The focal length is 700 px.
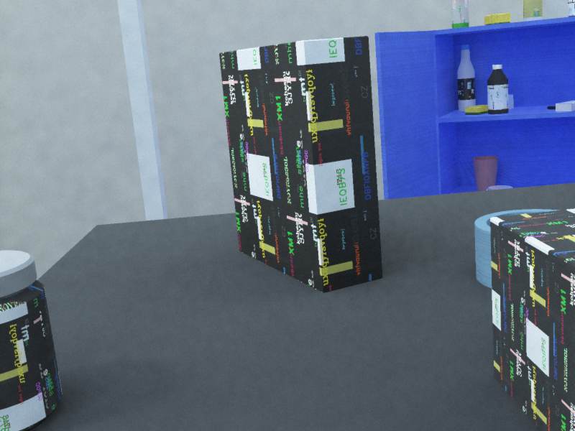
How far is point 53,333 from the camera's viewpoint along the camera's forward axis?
0.56 m

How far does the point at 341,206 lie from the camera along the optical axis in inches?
23.31

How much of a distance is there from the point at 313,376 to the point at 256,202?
279 mm

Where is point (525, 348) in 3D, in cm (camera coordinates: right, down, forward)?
(12.4, 6.9, 36.3)

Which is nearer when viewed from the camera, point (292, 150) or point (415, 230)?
point (292, 150)

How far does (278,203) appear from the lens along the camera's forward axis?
2.122ft

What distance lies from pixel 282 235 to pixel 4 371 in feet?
1.03

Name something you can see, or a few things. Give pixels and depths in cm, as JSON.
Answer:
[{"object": "box", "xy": [305, 159], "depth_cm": 58.5}]

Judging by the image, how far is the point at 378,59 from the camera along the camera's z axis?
6.554ft

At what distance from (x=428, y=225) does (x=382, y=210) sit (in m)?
0.11

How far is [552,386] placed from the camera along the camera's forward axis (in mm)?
334

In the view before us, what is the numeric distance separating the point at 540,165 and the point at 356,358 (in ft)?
7.30

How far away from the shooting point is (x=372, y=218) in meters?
0.61

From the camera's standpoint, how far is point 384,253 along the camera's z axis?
27.56 inches

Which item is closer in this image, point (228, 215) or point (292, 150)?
point (292, 150)

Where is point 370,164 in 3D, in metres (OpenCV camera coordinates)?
(0.071, -0.044, 0.599)

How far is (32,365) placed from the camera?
39.6cm

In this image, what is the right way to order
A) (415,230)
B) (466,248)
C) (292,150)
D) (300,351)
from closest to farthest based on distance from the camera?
1. (300,351)
2. (292,150)
3. (466,248)
4. (415,230)
